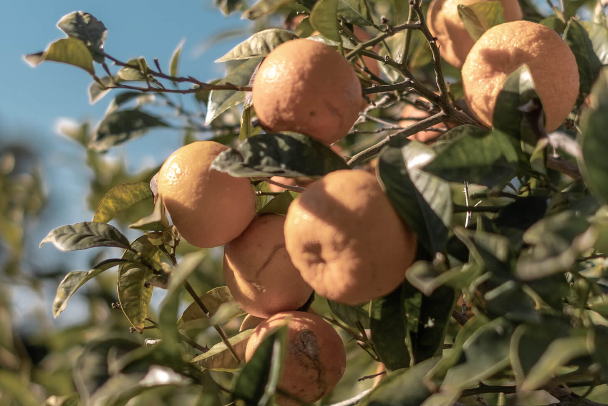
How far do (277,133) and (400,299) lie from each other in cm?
16

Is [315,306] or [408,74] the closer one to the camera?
[408,74]

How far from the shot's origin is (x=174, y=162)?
547mm

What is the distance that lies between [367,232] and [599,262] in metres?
0.47

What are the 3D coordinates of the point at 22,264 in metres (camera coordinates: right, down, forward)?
(-0.62, 0.14, 1.29)

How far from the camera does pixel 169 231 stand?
549 millimetres

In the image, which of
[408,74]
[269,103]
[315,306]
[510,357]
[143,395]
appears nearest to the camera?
[510,357]

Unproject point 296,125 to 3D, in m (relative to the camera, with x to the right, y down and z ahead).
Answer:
(-0.01, -0.06, 0.50)

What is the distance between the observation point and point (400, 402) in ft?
1.28

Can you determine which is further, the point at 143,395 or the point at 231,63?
the point at 143,395

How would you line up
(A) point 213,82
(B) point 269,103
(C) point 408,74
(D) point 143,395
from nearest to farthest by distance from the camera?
(B) point 269,103 → (C) point 408,74 → (A) point 213,82 → (D) point 143,395

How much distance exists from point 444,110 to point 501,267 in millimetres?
285

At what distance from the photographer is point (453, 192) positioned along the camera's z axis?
456 millimetres

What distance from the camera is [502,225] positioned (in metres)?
0.43

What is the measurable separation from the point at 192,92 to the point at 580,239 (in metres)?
0.43

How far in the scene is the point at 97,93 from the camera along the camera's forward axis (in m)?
0.73

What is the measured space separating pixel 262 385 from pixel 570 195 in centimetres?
29

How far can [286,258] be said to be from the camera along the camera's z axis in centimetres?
53

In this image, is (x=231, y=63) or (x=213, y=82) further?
(x=231, y=63)

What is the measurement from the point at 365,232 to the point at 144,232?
24cm

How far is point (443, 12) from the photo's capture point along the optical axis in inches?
28.0

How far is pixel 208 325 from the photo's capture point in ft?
1.32

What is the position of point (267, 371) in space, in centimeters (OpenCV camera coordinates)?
(-3, 12, 41)
